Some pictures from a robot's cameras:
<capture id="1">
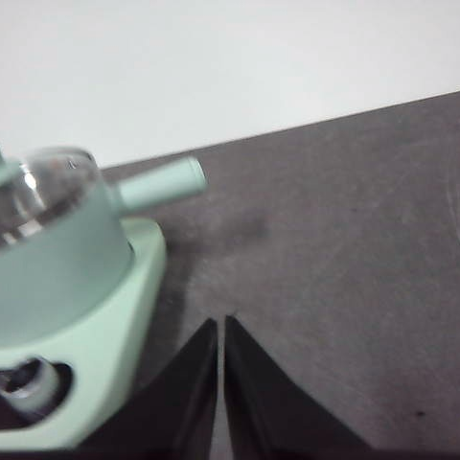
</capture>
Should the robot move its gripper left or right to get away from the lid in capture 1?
right
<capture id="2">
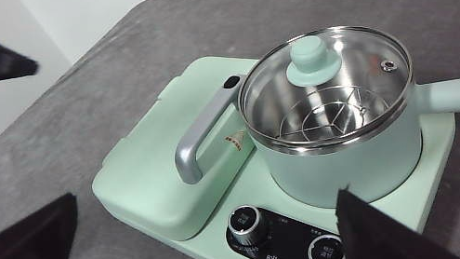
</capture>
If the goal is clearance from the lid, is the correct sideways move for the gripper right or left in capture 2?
left
